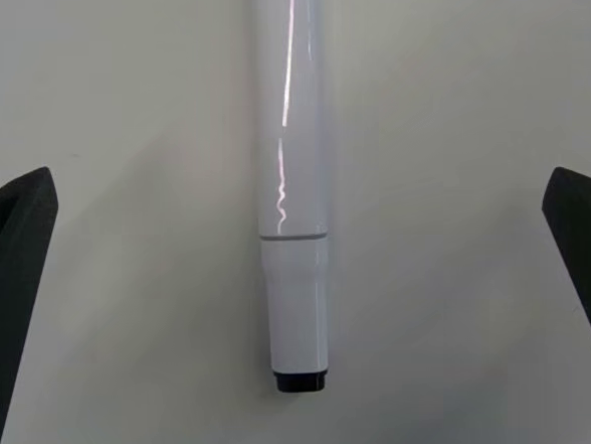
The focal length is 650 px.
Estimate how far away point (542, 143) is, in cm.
15.5
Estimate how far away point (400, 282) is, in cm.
16.2
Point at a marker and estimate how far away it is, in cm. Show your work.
Pixel: (289, 150)
Opposite edges: (256, 121), (326, 118)
Size in pixels = √((326 - 256)² + (121 - 118)²) = 70 px
True size ≈ 1.7 cm
Depth = focal length × true size / size in pixels = 650 × 1.7 / 70 = 15.8 cm
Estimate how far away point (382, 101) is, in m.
0.159
